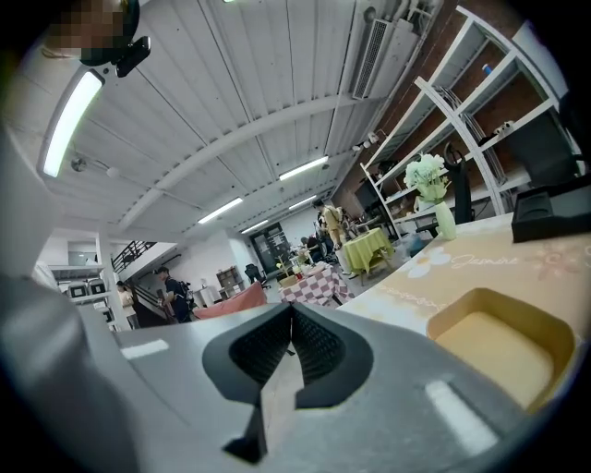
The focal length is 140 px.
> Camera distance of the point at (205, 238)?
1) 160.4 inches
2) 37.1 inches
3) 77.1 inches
1)
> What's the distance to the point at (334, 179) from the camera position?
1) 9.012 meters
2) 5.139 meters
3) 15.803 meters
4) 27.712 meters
2)
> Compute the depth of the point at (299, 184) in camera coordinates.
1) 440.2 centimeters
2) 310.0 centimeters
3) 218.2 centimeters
1)
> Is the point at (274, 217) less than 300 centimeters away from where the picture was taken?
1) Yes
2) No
2)
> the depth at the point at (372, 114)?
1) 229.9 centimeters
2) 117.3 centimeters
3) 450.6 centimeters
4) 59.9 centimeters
1)
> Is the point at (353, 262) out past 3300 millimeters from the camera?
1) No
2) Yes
1)
